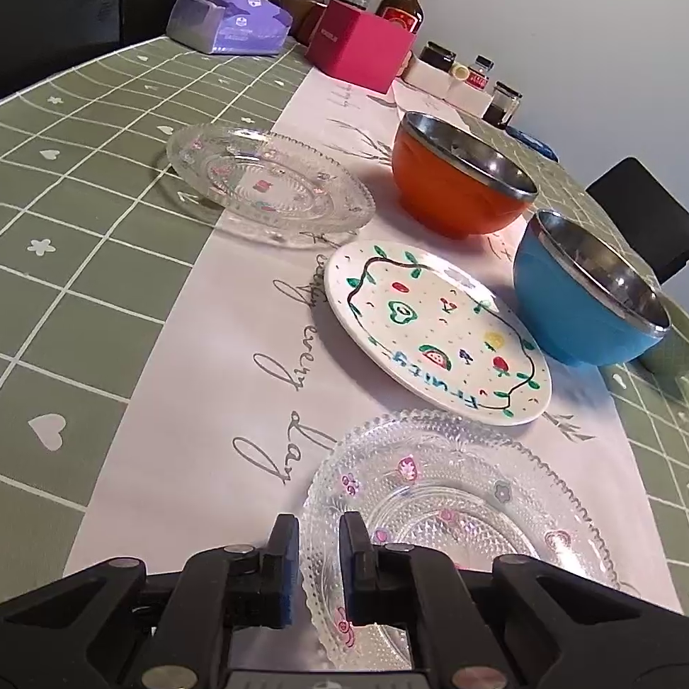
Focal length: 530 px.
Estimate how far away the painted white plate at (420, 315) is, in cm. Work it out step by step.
Real size: about 14.7 cm
Opposite edges: (332, 257), (546, 406)
Size in pixels = sqrt((546 - 332)^2 + (406 - 257)^2) = 261 px
Distance = focal length * real size / size in pixels = 530 * 14.7 / 261 = 29.9 cm
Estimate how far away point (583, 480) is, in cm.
27.2
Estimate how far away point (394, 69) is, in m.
0.733
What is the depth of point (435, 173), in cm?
36.5
